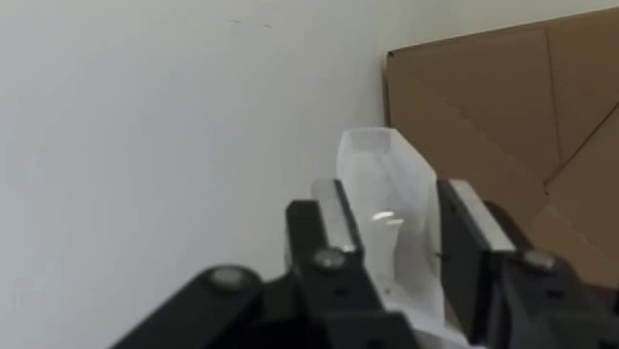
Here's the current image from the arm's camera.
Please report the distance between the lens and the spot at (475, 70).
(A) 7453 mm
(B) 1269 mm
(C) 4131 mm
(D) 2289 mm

B

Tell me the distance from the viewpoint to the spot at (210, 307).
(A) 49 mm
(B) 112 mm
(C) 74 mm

B

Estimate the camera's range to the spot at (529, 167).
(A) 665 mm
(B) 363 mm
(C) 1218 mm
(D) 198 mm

C

